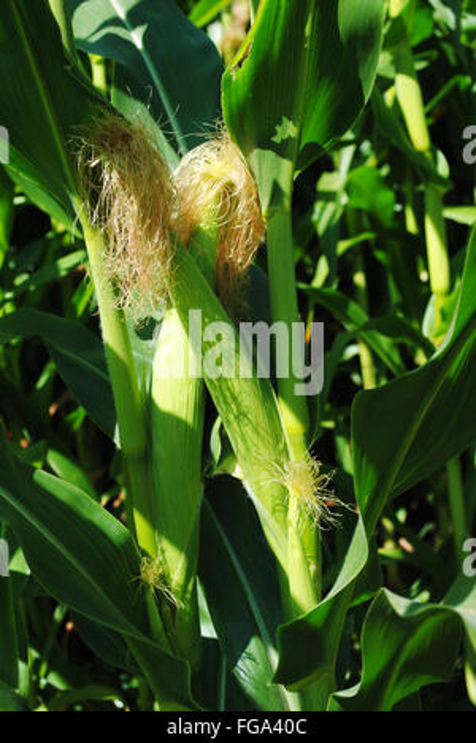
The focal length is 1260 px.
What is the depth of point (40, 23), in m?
0.847
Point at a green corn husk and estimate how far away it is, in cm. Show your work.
Position in the image: (176, 478)
Edges: (170, 310), (192, 666)
Span in the image = sqrt((192 - 170)^2 + (666 - 310)^2) = 357 px
True span: about 25.7 cm
Distance from the camera = focal length * true span / span in the image = 1260 * 25.7 / 357 = 90.7 cm
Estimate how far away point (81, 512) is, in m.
0.876
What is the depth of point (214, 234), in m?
0.922
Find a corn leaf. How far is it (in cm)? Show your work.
Position in the image: (241, 591)
Edges: (219, 478), (265, 710)
Span in the image = sqrt((265 - 219)^2 + (710 - 478)^2) = 237 px
True span: about 18.7 cm
Distance from the camera = focal length * true span / span in the image = 1260 * 18.7 / 237 = 99.4 cm
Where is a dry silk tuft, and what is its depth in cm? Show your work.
Position in the image: (130, 210)
Edges: (113, 115), (148, 315)
Span in the image = sqrt((148 - 113)^2 + (315 - 115)^2) = 203 px
True span: about 14.3 cm
Distance from the camera = focal length * true span / span in the image = 1260 * 14.3 / 203 = 88.8 cm
